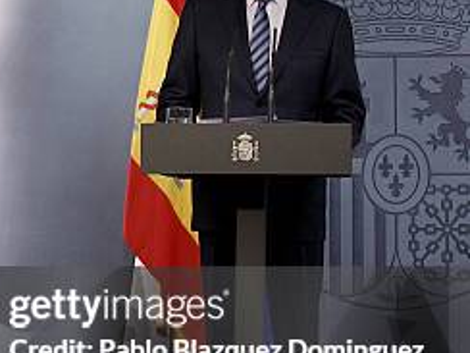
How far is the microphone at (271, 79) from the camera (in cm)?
1021.1
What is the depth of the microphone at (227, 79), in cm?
1026.6
